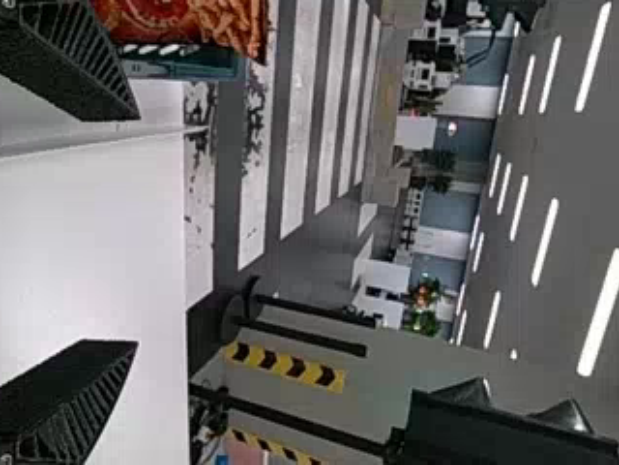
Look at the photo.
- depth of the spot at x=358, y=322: 2.83 m.
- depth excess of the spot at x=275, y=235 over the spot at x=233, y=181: 0.85 m.
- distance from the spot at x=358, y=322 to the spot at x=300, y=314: 0.63 m.
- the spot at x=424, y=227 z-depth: 15.20 m.
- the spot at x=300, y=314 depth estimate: 3.31 m.
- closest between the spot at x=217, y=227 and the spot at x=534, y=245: The spot at x=217, y=227.
